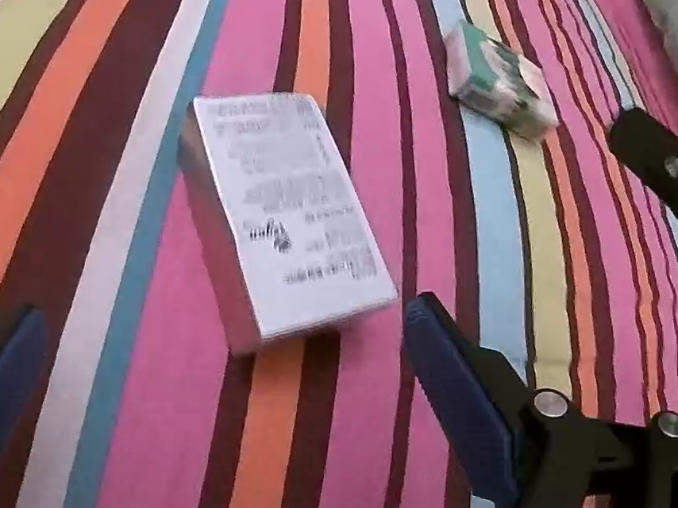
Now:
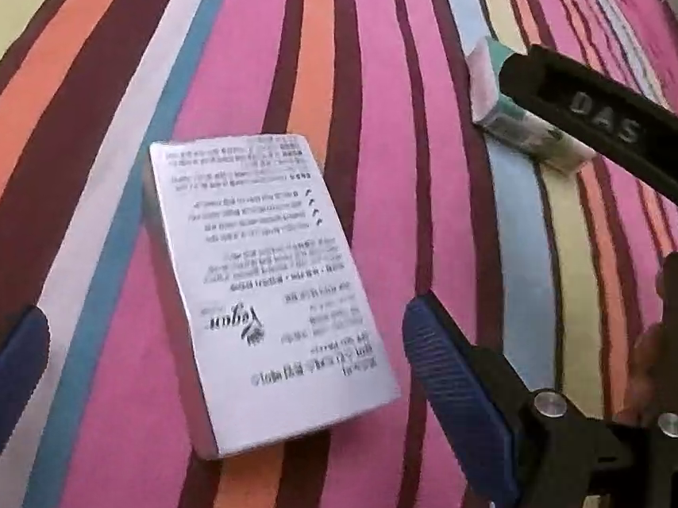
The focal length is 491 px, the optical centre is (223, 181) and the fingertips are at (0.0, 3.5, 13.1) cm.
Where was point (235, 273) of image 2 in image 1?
[266, 198]
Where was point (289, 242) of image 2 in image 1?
[306, 176]
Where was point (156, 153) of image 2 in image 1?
[198, 105]
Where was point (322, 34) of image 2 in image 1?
[318, 17]
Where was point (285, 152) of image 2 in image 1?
[299, 107]
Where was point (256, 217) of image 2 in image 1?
[280, 156]
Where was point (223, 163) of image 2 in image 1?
[252, 115]
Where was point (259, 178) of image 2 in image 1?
[280, 127]
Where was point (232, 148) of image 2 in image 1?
[258, 103]
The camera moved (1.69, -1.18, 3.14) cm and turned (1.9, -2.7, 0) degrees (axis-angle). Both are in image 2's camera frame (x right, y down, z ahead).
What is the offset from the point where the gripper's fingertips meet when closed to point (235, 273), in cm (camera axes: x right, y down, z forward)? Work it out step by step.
Match in image 1: (266, 198)
Lens distortion: small
Without the rotation = (266, 198) rotated by (-1.9, 2.7, 0) degrees = (290, 214)
Disparity in y = 214 - 273 = -59 px
Pixels from centre = 214 - 181 = 33 px
Depth = (focal length * move down - pixels from centre * move ahead) / disparity = (491 * (-1.18) - 33 * 3.14) / (-59) = (-579.38 - 103.62) / (-59) = -683 / (-59) = 11.6 cm
Right of the camera = (x - centre x) * depth / focal length = (235 - 223) * 11.6 / 491 = 0.3 cm
Down from the camera = (y - centre y) * depth / focal length = (273 - 181) * 11.6 / 491 = 2.2 cm
Offset = (right, down, depth) - fingertips = (0.3, 2.2, 11.6) - (0.0, 3.5, 13.1) = (0.3, -1.3, -1.5) cm
Is that point where the fingertips would close? maybe
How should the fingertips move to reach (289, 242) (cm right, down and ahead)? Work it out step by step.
Match in image 1: (306, 176)
Lens distortion: small
Without the rotation = (306, 176) rotated by (-1.9, 2.7, 0) degrees = (330, 192)
Disparity in y = 192 - 242 = -50 px
Pixels from centre = 192 - 181 = 11 px
Depth = (focal length * move down - pixels from centre * move ahead) / disparity = (491 * (-1.18) - 11 * 3.14) / (-50) = (-579.38 - 34.54) / (-50) = -613.92 / (-50) = 12.3 cm
Right of the camera = (x - centre x) * depth / focal length = (289 - 223) * 12.3 / 491 = 1.7 cm
Down from the camera = (y - centre y) * depth / focal length = (242 - 181) * 12.3 / 491 = 1.5 cm
Offset = (right, down, depth) - fingertips = (1.7, 1.5, 12.3) - (0.0, 3.5, 13.1) = (1.7, -2.0, -0.8) cm
Is that point where the fingertips would close? no
